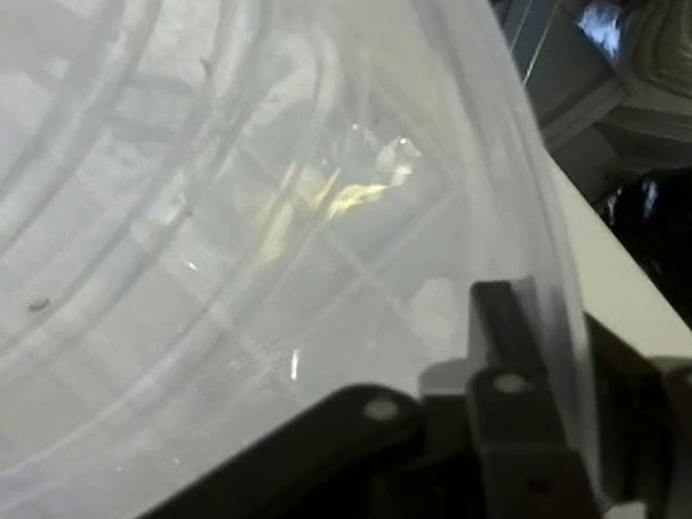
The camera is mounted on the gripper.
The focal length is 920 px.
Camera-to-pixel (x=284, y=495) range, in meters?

In camera coordinates, pixel (x=284, y=495) has a depth of 0.10 metres.

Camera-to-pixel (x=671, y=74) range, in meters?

In camera coordinates, pixel (x=671, y=74) has a depth of 2.24 metres.

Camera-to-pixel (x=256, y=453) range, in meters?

In camera coordinates, pixel (x=256, y=453) has a depth of 0.11 metres.

